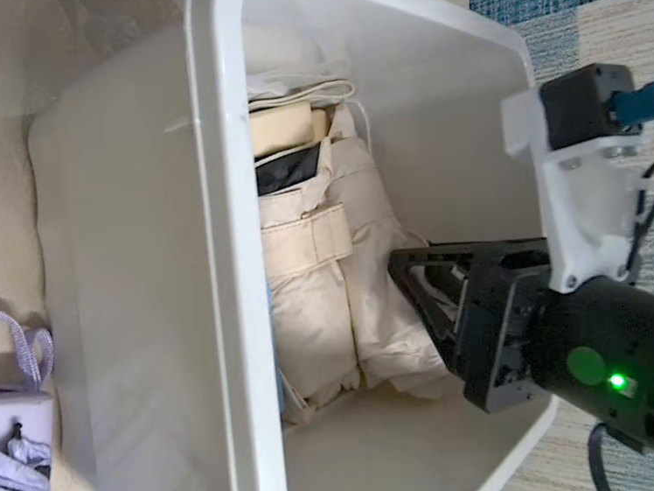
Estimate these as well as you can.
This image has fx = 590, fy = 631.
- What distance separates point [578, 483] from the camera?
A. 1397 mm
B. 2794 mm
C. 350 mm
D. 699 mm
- D
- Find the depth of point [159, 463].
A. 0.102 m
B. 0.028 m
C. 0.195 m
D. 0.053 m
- C
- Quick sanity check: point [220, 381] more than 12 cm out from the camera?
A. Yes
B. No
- A
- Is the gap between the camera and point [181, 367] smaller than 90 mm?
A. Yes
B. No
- B
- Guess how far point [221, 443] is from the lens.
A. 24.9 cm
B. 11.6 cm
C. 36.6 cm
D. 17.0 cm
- D
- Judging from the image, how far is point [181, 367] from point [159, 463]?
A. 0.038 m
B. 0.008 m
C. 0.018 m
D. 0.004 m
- A
